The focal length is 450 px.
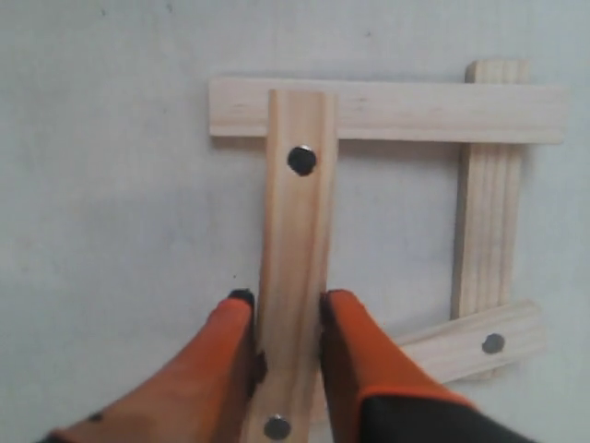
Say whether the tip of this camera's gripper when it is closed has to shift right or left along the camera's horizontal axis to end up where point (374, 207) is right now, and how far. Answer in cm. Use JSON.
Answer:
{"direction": "right", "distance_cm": 2.8}

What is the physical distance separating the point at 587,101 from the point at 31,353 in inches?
7.97

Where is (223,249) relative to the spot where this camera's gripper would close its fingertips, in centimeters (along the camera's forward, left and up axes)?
(2.7, 2.2, 1.7)

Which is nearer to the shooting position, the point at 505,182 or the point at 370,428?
the point at 370,428

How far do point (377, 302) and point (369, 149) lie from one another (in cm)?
5.4

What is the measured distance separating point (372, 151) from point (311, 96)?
5.6 centimetres

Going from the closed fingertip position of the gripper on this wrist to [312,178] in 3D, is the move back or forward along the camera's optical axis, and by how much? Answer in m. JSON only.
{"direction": "back", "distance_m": 0.020}

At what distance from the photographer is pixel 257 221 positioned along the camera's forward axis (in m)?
0.148

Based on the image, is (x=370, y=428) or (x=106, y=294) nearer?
(x=370, y=428)

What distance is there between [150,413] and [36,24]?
0.114 m

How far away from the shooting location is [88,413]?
5.87 inches

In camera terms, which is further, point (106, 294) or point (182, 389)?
point (106, 294)

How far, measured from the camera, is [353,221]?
0.153 metres

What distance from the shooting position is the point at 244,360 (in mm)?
101

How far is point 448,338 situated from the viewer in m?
0.154

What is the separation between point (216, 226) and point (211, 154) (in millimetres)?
23

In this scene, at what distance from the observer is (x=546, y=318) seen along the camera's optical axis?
174mm

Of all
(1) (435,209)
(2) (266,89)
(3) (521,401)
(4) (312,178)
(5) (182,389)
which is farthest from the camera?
(3) (521,401)

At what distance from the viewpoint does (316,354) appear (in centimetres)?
10.7

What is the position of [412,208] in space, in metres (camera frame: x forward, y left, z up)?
(0.156, -0.041, -0.002)

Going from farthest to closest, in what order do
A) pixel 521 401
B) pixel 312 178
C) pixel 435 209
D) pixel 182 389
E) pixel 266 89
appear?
pixel 521 401
pixel 435 209
pixel 266 89
pixel 312 178
pixel 182 389

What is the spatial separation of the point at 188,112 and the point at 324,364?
0.082 meters

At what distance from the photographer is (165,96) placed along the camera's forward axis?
5.37 inches

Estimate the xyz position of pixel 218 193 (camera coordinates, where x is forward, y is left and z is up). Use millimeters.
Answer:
(144, 24, 3)

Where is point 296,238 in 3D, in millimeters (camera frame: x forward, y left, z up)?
(103, -1, -8)

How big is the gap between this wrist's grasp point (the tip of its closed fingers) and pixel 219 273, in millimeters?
38

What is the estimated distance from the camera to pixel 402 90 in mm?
138
